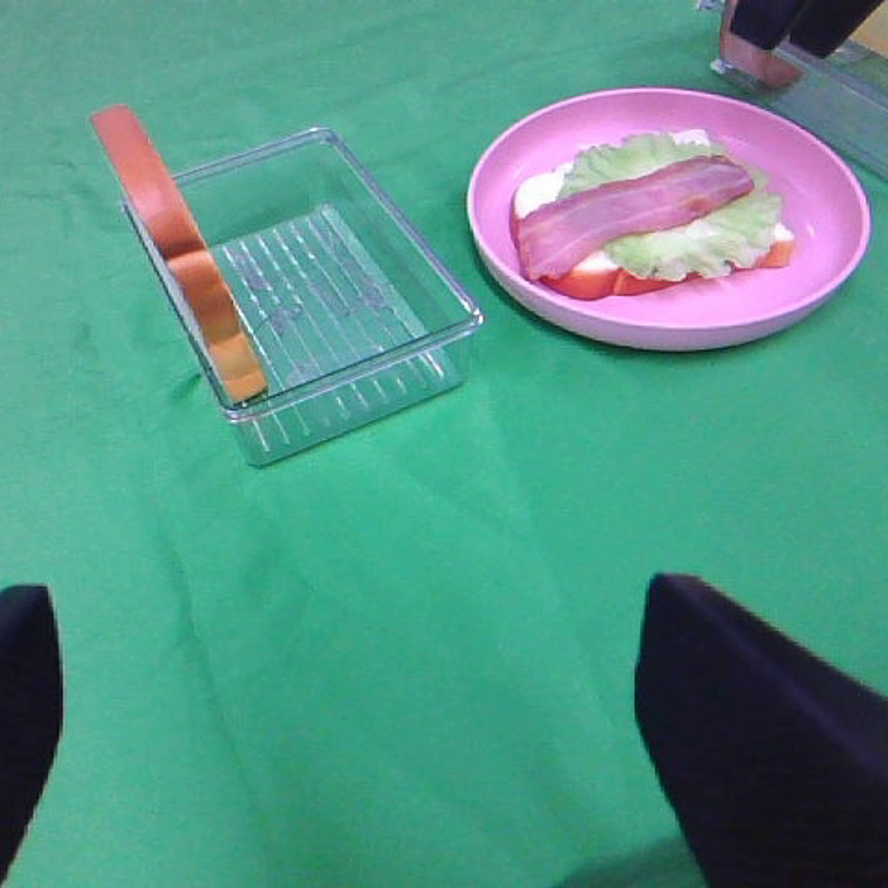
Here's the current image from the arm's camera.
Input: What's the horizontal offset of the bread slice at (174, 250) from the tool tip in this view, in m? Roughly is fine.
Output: 0.07 m left
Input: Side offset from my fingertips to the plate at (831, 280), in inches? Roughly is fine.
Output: 10 in right
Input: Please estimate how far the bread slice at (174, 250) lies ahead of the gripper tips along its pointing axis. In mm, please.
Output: 292 mm
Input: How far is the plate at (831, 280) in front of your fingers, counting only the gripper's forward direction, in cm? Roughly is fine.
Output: 35 cm
